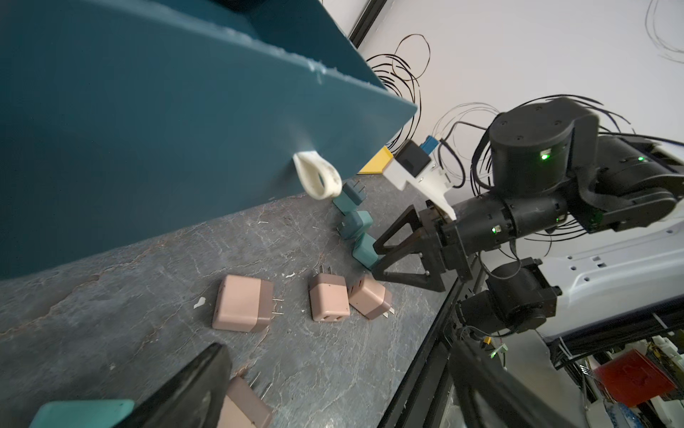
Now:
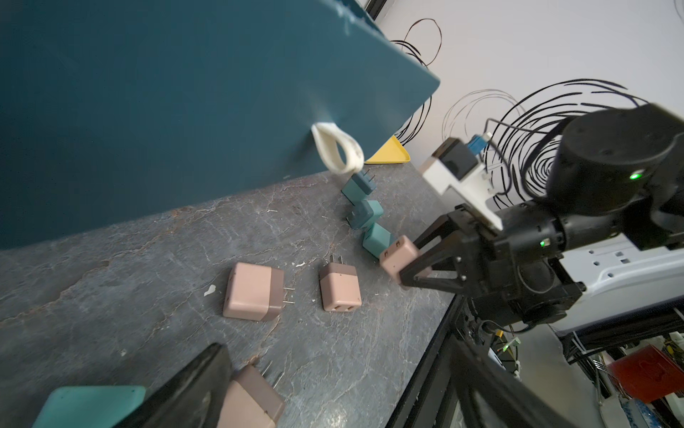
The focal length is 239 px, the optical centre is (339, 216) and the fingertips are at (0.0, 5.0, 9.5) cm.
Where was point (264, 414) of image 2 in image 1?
[251, 425]
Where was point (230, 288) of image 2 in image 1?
[220, 299]
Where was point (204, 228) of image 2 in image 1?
[195, 240]
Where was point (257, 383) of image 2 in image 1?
[245, 394]
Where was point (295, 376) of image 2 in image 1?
[283, 386]
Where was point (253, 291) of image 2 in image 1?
[242, 303]
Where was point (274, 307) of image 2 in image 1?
[263, 318]
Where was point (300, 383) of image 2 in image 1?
[289, 393]
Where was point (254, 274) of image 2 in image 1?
[244, 286]
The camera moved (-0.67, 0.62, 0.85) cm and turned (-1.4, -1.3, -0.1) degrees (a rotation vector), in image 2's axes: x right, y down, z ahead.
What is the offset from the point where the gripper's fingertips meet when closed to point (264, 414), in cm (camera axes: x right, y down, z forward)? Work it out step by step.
Match in image 1: (251, 425)
Lens distortion: small
Corrected for the turn = (251, 425) rotated by (1.4, 1.3, 0.1) degrees = (258, 413)
Disparity in x = 258 - 264 = -6 px, too small to triangulate
Depth by eye: about 16.3 cm
Right of the camera: about -5.1 cm
Down from the camera: about 12.6 cm
From the fingertips = (right, down, depth) - fingertips = (-5.1, 12.6, 16.3) - (0.0, 5.0, 9.5) = (-5.1, 7.6, 6.8) cm
Between the fingers? no
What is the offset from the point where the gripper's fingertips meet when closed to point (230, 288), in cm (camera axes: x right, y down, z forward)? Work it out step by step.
Match in image 1: (220, 299)
Lens distortion: small
Corrected for the turn = (220, 299) rotated by (1.4, 1.3, 0.1) degrees = (227, 291)
Disparity in x = 227 - 230 = -3 px, too small to triangulate
Depth by eye: about 20.0 cm
Right of the camera: about -9.1 cm
Down from the camera: about 5.6 cm
From the fingertips = (right, down, depth) - fingertips = (-9.1, 5.6, 20.0) - (0.0, 5.0, 9.5) = (-9.1, 0.6, 10.5) cm
Between the fingers? no
